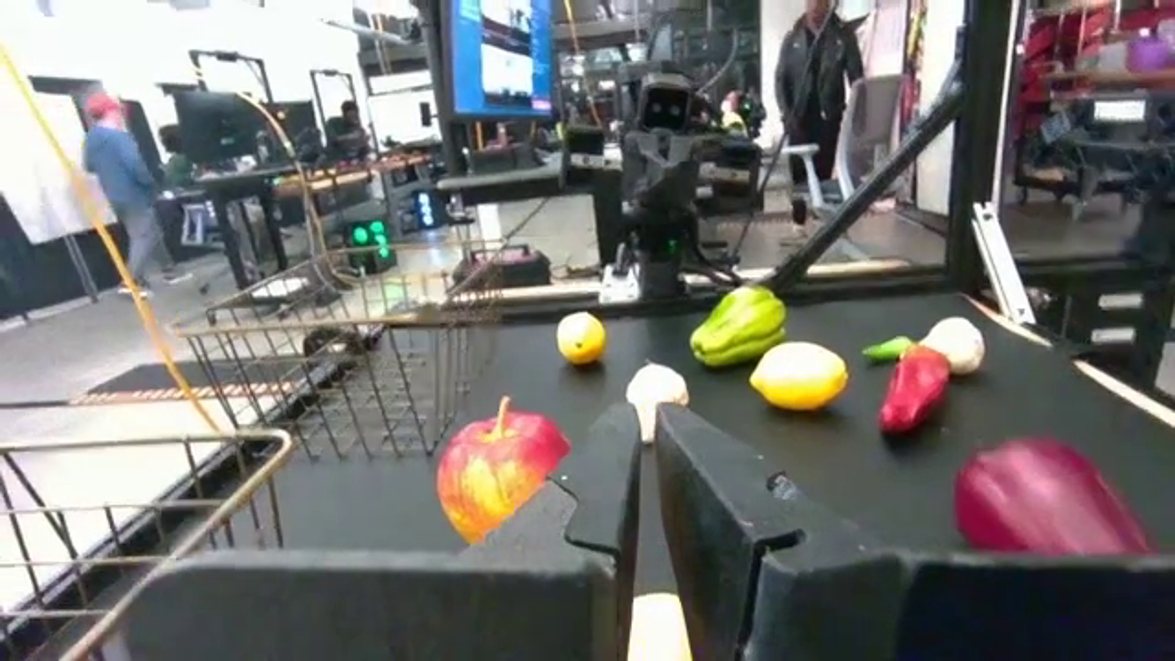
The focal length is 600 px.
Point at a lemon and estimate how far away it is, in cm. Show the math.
Location: (801, 373)
Opposite edges: (762, 357), (836, 394)
Apparent span = sqrt((836 - 762)**2 + (394 - 357)**2) = 83 px
Real span ~ 6.2 cm
Distance from the camera = focal length * real span / apparent span = 600 * 6.2 / 83 = 44.8 cm
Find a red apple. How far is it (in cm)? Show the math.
Location: (500, 458)
Opposite edges: (445, 508), (546, 418)
Apparent span = sqrt((546 - 445)**2 + (508 - 418)**2) = 135 px
Real span ~ 7.5 cm
Distance from the camera = focal length * real span / apparent span = 600 * 7.5 / 135 = 33.3 cm
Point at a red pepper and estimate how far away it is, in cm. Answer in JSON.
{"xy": [915, 393], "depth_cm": 43.2}
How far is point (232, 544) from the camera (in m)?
0.374
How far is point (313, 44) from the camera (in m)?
3.895
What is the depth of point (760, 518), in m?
0.061
